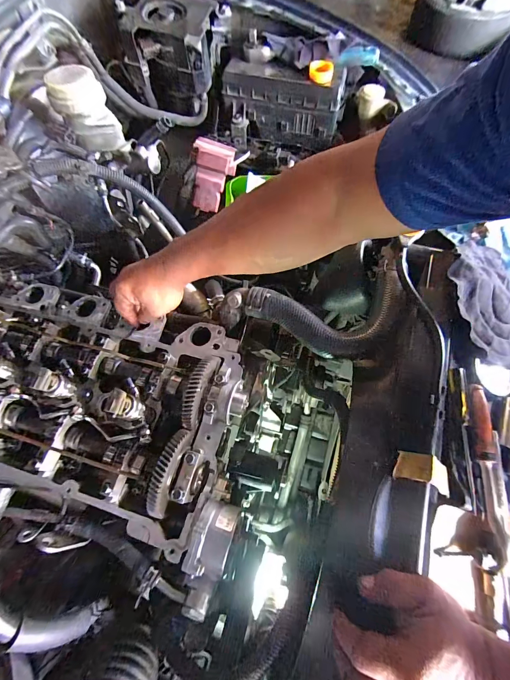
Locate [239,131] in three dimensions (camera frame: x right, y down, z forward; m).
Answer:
(-0.032, -0.423, 0.630)

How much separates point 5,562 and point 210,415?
0.345 metres

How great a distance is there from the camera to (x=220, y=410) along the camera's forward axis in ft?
1.292

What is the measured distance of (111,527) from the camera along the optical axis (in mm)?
379

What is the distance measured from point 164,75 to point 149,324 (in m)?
0.498

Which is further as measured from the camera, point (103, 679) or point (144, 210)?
point (144, 210)

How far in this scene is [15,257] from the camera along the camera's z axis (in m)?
0.624

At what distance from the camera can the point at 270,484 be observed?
0.552 meters

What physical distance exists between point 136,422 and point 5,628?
0.207 m

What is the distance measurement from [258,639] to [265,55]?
0.970 meters

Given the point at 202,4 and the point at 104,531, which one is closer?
the point at 104,531

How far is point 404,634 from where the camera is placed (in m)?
0.241

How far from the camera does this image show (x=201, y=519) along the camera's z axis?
1.171ft

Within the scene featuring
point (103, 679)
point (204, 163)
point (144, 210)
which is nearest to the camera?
point (103, 679)

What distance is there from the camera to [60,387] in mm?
390

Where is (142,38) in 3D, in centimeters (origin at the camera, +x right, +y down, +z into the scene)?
(-19.5, -52.2, 54.4)

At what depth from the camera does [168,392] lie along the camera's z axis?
0.421m

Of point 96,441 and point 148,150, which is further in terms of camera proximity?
point 148,150

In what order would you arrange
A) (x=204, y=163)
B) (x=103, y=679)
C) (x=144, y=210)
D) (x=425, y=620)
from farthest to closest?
(x=204, y=163), (x=144, y=210), (x=103, y=679), (x=425, y=620)

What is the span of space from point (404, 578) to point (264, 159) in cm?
70.9

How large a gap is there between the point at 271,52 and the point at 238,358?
0.565 meters

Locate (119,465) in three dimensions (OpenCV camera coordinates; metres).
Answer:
(-0.166, 0.154, 0.378)

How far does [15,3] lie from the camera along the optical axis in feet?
1.640
